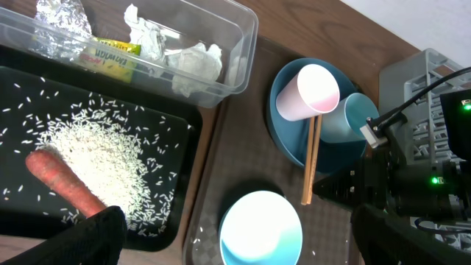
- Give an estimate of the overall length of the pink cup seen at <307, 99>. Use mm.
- 98 mm.
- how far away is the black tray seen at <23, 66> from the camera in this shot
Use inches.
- 11.5 in.
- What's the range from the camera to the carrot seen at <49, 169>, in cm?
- 26.2 cm.
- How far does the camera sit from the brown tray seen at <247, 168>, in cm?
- 37.6 cm.
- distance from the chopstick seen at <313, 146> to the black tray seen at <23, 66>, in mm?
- 406 mm.
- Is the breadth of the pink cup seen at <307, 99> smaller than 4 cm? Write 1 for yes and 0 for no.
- 0
